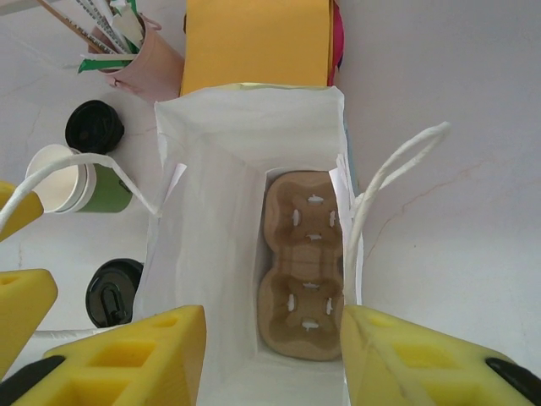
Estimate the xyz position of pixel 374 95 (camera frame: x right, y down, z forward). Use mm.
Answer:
(138, -140, 430)

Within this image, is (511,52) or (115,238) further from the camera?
(115,238)

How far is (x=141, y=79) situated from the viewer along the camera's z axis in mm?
446

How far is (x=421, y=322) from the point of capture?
0.379 m

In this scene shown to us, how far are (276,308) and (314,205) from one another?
0.430ft

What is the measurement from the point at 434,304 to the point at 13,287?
39.2 centimetres

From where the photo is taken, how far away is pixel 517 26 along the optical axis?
1.275 ft

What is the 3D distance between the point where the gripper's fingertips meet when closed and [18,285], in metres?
0.097

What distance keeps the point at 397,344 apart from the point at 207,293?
22.5 cm

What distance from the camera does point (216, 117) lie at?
22.7 cm

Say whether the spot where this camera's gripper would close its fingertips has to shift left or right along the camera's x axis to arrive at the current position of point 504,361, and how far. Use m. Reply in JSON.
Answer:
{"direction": "right", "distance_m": 0.044}

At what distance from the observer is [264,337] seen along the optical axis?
38.2 cm

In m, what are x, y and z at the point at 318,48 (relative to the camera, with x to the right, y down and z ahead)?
(0.061, -0.191, 0.409)

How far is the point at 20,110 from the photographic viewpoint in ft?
2.082

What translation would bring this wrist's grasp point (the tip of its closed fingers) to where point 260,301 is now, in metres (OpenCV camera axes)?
(-0.011, 0.083, 0.299)

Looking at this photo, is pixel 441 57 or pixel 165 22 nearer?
pixel 441 57

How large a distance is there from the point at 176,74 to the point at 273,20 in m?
0.159

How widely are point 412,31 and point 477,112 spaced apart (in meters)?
0.134

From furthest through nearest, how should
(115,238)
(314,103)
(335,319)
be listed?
(115,238) > (335,319) > (314,103)

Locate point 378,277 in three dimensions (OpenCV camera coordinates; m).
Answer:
(0.132, 0.090, 0.399)

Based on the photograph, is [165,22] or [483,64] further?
[165,22]

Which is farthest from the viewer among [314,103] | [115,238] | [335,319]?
[115,238]

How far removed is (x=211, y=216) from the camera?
11.16 inches

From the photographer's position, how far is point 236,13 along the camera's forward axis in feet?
1.473

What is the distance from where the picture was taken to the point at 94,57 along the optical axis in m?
0.355

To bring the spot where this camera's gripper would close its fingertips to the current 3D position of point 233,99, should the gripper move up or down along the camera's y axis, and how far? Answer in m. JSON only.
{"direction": "up", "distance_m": 0.097}

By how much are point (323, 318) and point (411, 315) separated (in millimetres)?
102
